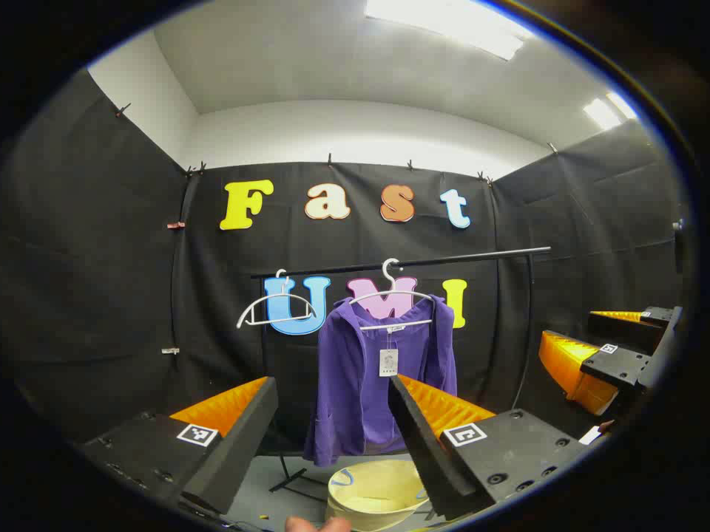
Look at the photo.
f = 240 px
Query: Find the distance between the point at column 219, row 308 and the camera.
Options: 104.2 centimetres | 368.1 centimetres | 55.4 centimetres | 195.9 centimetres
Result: 104.2 centimetres
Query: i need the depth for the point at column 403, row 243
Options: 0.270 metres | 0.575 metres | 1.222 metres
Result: 1.222 metres
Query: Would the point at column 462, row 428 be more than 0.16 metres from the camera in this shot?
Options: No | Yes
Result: No
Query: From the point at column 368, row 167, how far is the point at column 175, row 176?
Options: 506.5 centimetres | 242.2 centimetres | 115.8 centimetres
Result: 115.8 centimetres
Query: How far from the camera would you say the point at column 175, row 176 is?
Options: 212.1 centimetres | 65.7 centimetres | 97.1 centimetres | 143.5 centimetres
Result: 97.1 centimetres
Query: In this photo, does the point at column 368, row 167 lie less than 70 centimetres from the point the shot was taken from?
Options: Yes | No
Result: No
